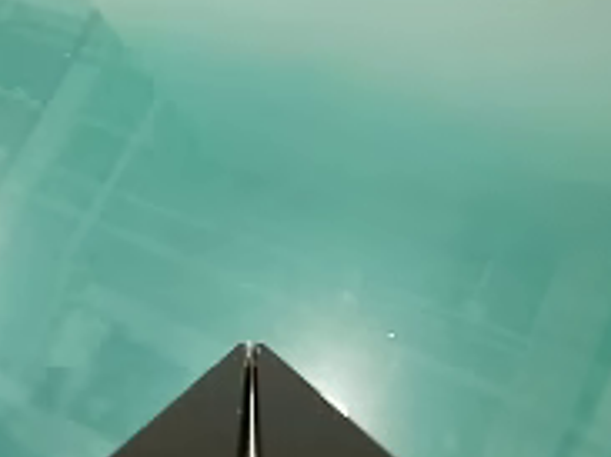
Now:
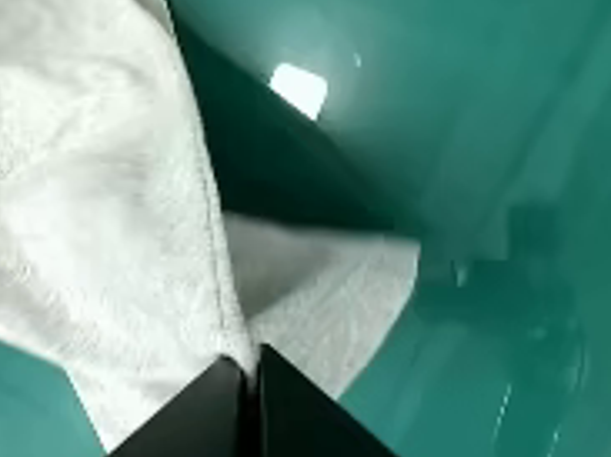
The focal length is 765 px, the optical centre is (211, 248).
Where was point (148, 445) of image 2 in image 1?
on the gripper
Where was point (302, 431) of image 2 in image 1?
on the gripper
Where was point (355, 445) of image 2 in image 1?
on the gripper
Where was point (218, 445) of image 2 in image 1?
on the gripper
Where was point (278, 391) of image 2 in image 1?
on the gripper
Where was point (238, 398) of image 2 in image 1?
on the gripper
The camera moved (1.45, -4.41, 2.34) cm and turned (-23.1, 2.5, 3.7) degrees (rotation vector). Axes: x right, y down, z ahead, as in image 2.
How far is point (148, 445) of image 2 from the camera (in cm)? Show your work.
Match in image 1: it moves with the camera, so can't triangulate
Depth by eye ≈ 11.6 cm
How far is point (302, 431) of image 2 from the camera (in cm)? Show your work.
Match in image 1: it moves with the camera, so can't triangulate
Depth by eye ≈ 12.1 cm
